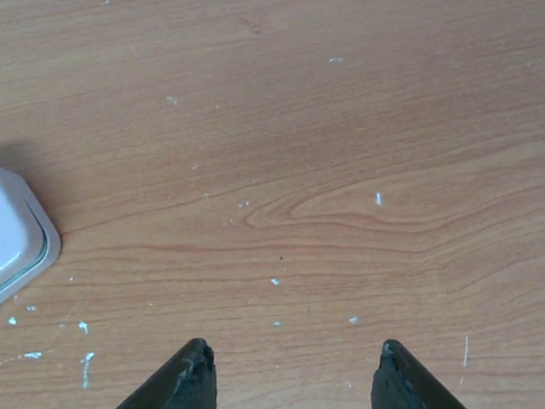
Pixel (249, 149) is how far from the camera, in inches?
About 10.3 inches.
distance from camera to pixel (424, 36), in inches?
About 10.2 inches.
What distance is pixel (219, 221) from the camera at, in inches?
About 10.1 inches.
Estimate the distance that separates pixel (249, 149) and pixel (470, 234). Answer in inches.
About 5.3 inches.
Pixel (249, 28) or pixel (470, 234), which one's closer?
Pixel (470, 234).
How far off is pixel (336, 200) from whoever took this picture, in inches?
About 9.9 inches.
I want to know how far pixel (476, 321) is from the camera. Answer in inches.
About 9.0 inches.
